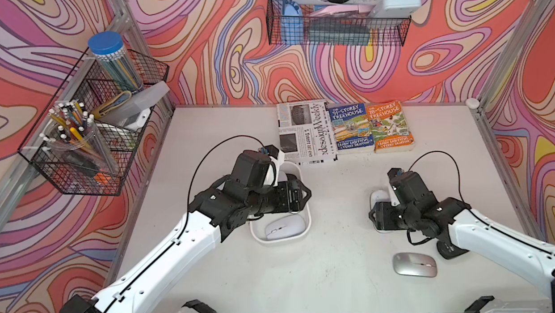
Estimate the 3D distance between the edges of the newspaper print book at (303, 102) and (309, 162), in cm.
24.8
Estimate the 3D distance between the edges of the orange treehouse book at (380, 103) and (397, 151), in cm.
20.4
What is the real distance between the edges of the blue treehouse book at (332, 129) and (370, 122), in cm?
13.4
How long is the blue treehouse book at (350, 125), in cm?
19.2
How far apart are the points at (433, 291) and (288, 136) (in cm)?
61.0
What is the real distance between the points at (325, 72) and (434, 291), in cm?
74.8
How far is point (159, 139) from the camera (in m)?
1.18
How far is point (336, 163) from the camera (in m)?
1.08
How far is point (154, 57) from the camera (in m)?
1.09
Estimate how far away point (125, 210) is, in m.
0.99
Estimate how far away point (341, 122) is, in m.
1.15
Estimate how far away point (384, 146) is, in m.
1.08
